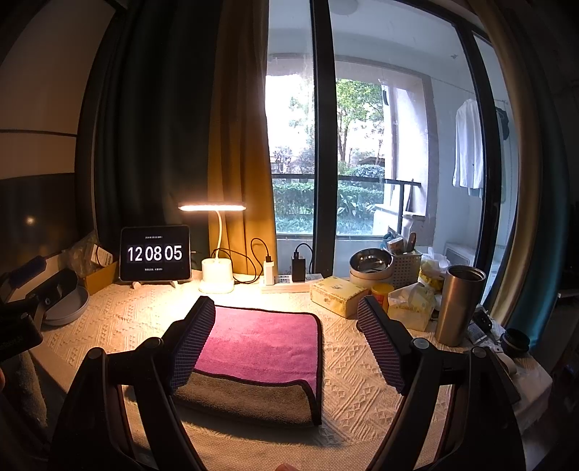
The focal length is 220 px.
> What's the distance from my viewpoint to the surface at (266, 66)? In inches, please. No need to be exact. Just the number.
20
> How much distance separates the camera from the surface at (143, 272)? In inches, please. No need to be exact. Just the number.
23
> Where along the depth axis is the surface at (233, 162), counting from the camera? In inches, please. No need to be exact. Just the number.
24
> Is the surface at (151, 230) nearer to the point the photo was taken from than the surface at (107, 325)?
No
